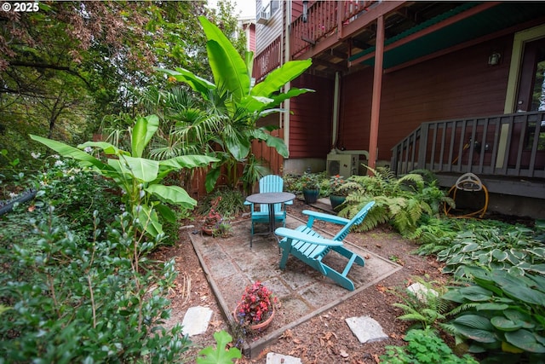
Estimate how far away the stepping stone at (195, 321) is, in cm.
186.5
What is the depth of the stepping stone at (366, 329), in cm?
168.9
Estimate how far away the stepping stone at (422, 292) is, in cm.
192.8
